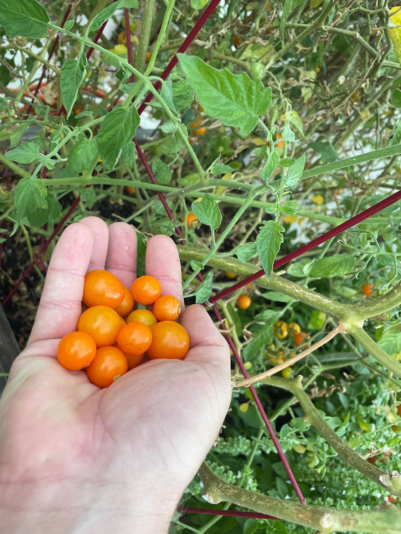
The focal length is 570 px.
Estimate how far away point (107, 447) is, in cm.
27.4
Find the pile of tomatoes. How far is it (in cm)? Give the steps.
Location: (121, 334)
Edge pixels: (57, 355), (179, 304)
Size in the image = sqrt((179 - 57)^2 + (355 - 304)^2) = 132 px
True size ≈ 7.2 cm
Distance from the camera = focal length * true size / size in the image = 570 * 7.2 / 132 = 31.1 cm
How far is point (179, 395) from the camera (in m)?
0.280
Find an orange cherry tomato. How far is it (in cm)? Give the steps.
Location: (100, 325)
Edge pixels: (82, 314), (118, 334)
Size in the image = sqrt((118 - 82)^2 + (334 - 314)^2) = 41 px
True size ≈ 2.2 cm
Distance from the camera = focal length * true size / size in the image = 570 * 2.2 / 41 = 30.6 cm
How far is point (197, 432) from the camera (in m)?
0.281
